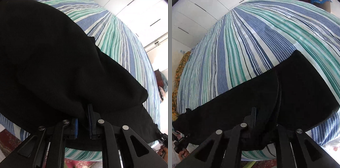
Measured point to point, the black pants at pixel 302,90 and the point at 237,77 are 170 millimeters apart.
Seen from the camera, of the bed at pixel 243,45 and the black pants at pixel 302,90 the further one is the bed.
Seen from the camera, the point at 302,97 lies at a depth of 112 millimeters.
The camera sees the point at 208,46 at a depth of 559 millimeters.
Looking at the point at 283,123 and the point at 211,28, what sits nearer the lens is the point at 283,123.
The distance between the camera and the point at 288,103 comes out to 121 millimeters.
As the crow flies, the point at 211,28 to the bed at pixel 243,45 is 1359 millimeters.
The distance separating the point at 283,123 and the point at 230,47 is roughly 343 millimeters.
